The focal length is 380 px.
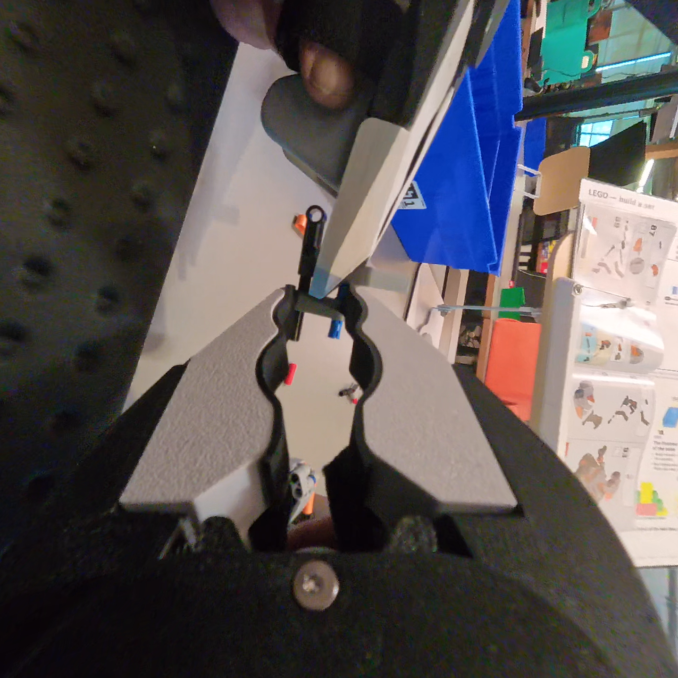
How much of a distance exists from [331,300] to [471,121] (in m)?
0.19

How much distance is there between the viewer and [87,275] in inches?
5.02

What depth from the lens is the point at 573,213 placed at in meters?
3.56

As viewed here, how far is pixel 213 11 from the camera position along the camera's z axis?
15.9 centimetres

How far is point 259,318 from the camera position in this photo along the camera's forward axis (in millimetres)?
109

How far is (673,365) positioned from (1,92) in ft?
2.08

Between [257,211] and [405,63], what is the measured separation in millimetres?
138

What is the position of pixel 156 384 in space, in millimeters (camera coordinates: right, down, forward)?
(-42, 10, 84)

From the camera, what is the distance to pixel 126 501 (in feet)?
0.20

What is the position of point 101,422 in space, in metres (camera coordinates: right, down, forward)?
(-0.090, 0.031, 0.140)

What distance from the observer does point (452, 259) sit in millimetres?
437

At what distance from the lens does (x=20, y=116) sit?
0.10 meters

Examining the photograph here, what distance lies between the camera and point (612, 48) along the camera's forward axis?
480.9 cm

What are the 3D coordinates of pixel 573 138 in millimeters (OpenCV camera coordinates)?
(1761, -1522, 2916)

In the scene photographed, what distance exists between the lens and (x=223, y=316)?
0.698 feet

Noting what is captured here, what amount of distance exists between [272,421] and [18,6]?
13.9cm

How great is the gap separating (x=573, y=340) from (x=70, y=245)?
450 mm
